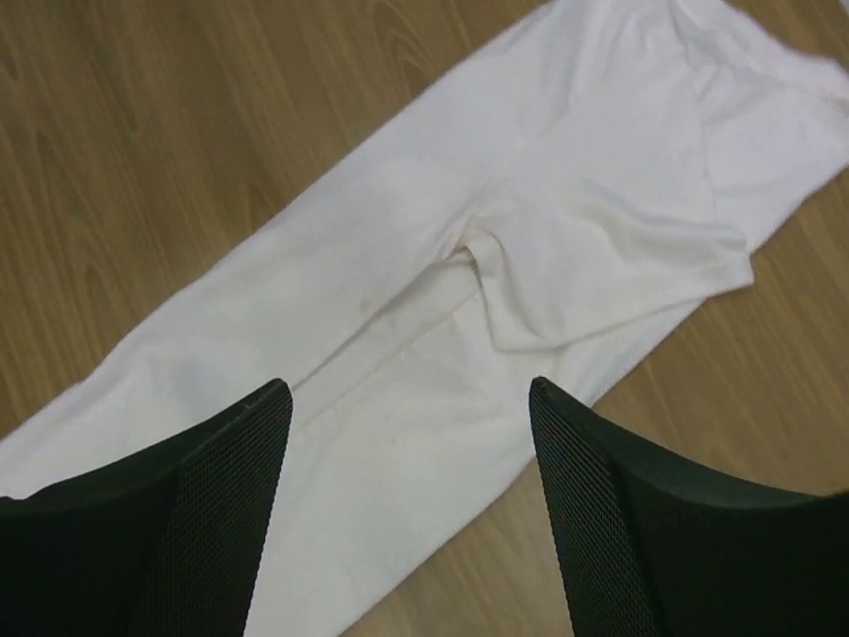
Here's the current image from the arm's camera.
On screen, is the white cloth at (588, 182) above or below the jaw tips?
Above
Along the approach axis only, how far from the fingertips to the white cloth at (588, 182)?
8.8 inches
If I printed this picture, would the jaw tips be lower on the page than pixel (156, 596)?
No
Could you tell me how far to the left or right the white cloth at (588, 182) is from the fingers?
Right 4.7 inches
